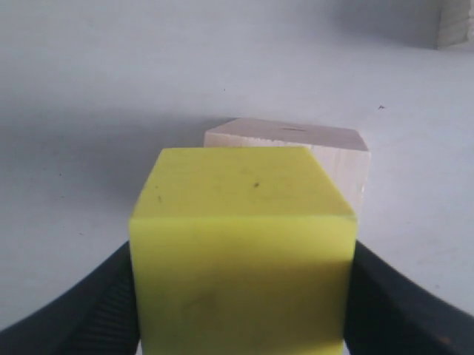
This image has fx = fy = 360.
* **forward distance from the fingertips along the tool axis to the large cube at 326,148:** 6.2 cm.
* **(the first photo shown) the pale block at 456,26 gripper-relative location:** 11.3 cm to the right, 7.3 cm up, 10.0 cm forward.
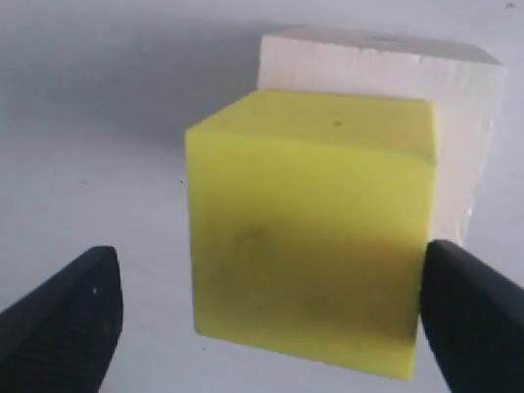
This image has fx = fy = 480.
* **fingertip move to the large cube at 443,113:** 5.8 cm to the right, 2.7 cm up, 5.2 cm forward.
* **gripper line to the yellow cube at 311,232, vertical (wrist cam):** 1.1 cm up.
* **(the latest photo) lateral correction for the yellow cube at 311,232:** Right.
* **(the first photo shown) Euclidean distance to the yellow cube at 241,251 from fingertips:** 3.3 cm.
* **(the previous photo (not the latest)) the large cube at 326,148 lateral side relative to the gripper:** Right.
